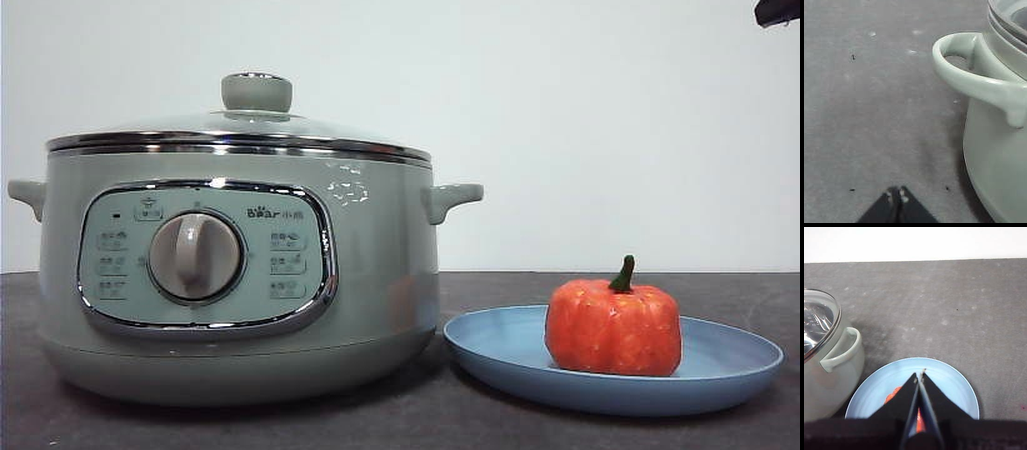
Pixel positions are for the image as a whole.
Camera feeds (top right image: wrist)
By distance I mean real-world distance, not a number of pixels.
Please determine how far apart the point at (1000, 54) and the point at (819, 104) are. Use a full sentence. Answer: The point at (1000, 54) and the point at (819, 104) are 9.4 inches apart.
Is the point at (1000, 54) more in the foreground than the point at (891, 94)? Answer: yes
How far away from the viewer does the point at (961, 50) sit? Use a full sentence. Answer: Relative to the camera, the point at (961, 50) sits at a depth of 9.8 inches.
Please give distance of the point at (1016, 60) from the point at (961, 50). Use a full sentence. Answer: From the point at (1016, 60) to the point at (961, 50) it is 1.9 inches.
Determine whether the point at (899, 185) is located at a distance greater than 30 inches from the camera. Answer: no
I'm checking: the point at (1016, 60) further than 3.7 inches from the camera? Answer: yes
Distance of the point at (1022, 125) from the lens? Use a full sentence. Answer: The distance between the lens and the point at (1022, 125) is 8.4 inches.
